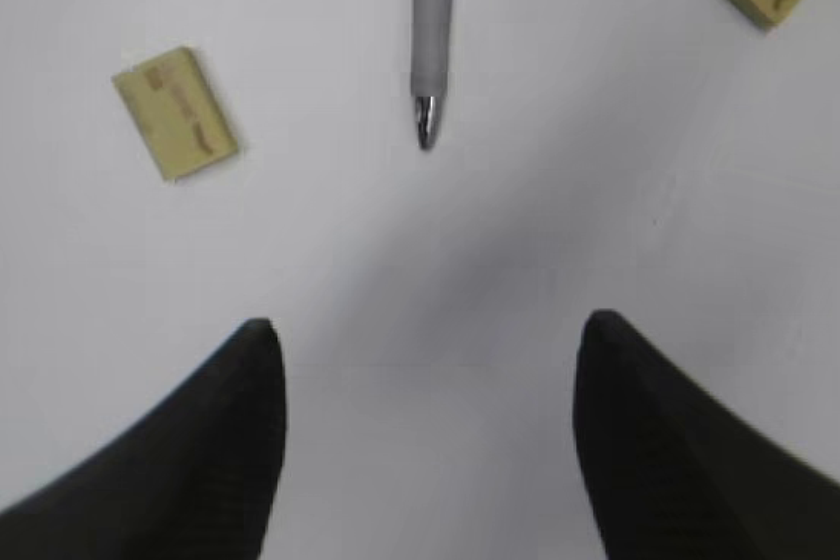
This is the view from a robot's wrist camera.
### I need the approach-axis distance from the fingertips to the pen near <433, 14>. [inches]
4.7 in in the pointing direction.

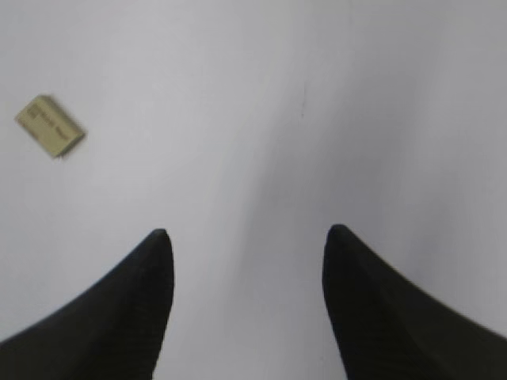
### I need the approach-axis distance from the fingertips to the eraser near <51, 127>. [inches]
4.8 in in the pointing direction.

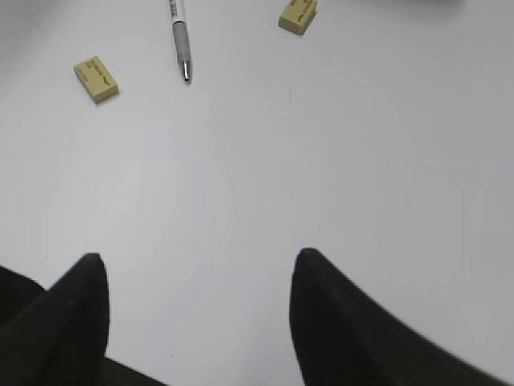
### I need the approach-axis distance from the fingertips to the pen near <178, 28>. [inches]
12.1 in in the pointing direction.

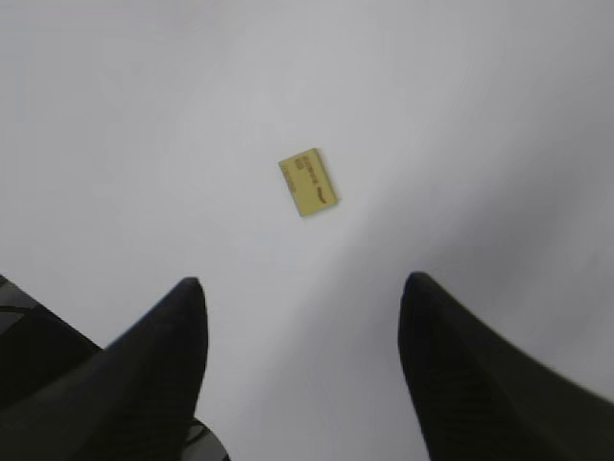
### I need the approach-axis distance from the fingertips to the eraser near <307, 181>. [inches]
5.0 in in the pointing direction.

